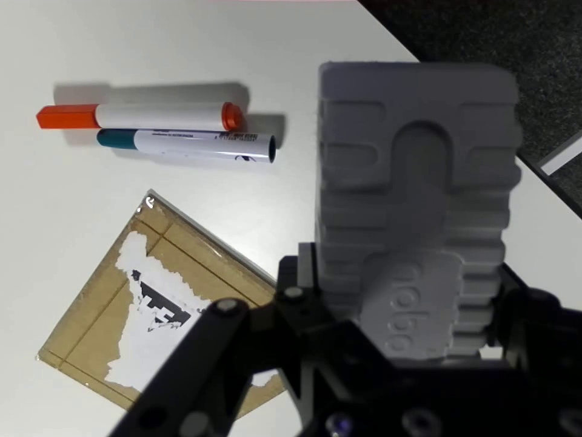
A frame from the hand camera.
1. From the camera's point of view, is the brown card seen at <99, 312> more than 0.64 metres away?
no
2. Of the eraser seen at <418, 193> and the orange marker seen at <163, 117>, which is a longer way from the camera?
orange marker
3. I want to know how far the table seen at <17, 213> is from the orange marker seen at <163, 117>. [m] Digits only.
0.17
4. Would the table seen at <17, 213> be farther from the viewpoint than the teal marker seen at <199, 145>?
yes
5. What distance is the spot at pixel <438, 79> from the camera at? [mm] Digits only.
113
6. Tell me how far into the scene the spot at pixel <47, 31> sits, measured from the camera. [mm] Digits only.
270
